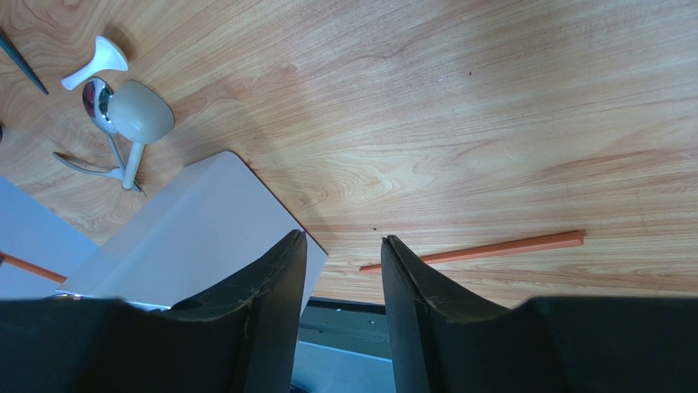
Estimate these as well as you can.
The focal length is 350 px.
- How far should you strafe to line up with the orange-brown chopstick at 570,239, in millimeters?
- 132 mm to the right or so.
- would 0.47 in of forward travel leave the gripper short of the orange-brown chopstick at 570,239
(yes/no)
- Yes.
